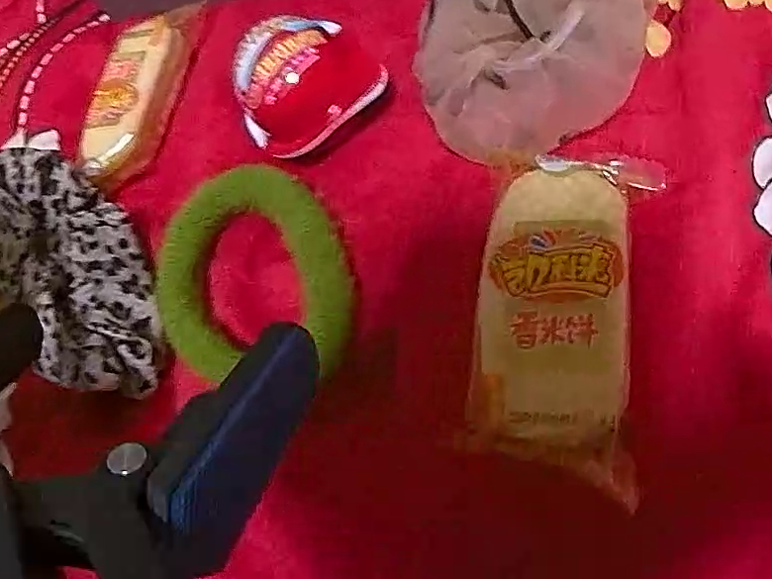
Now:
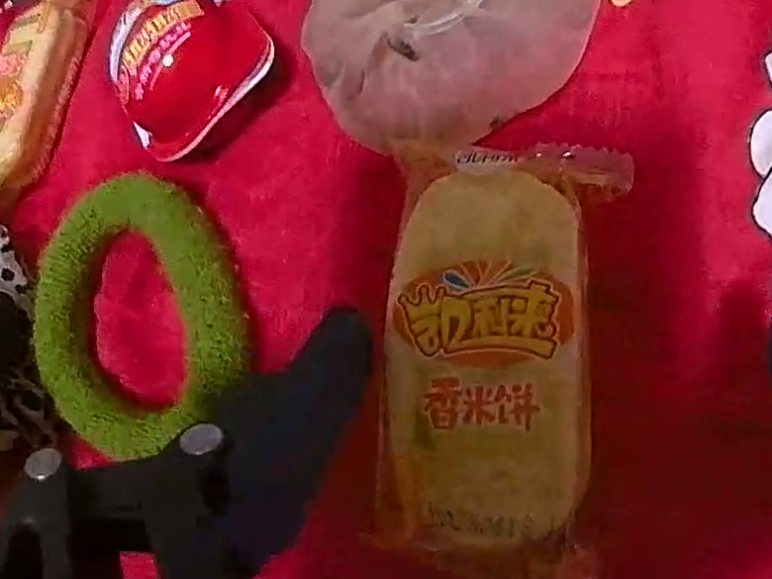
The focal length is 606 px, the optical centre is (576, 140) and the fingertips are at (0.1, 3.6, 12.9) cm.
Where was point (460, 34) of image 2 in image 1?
[538, 71]
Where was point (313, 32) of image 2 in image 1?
[422, 63]
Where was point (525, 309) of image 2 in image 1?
[589, 263]
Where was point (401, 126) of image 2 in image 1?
[491, 138]
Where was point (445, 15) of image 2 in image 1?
[529, 56]
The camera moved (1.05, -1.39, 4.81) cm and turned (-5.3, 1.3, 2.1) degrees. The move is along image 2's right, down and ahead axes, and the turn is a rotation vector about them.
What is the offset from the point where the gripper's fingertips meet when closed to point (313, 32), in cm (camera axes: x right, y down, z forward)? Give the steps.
In image 1: (422, 63)
Lens distortion: too large to triangulate
Depth by eye ≈ 13.5 cm
Right of the camera ≈ -6.4 cm
Down from the camera ≈ -2.6 cm
Offset = (right, down, depth) - fingertips = (-6.4, -2.6, 13.5) - (0.1, 3.6, 12.9) = (-6.5, -6.2, 0.6) cm
Between the fingers? no
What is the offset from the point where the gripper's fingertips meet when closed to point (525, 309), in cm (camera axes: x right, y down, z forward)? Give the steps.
In image 1: (589, 263)
Lens distortion: small
Without the rotation = (589, 263) rotated by (5.3, -1.3, -2.1) degrees = (579, 205)
Shift in y = 205 - 309 = -104 px
Pixels from centre = 205 - 140 = 65 px
Depth = (focal length · move down - pixels from centre · move ahead) / shift = (606 · (-1.39) - 65 · 4.81) / (-104) = (-842.34 - 312.65) / (-104) = -1154.99 / (-104) = 11.1 cm
Right of the camera = (x - centre x) · depth / focal length = (525 - 576) · 11.1 / 606 = -0.9 cm
Down from the camera = (y - centre y) · depth / focal length = (309 - 140) · 11.1 / 606 = 3.1 cm
Offset = (right, down, depth) - fingertips = (-0.9, 3.1, 11.1) - (0.1, 3.6, 12.9) = (-1.0, -0.5, -1.8) cm
Between the fingers? yes
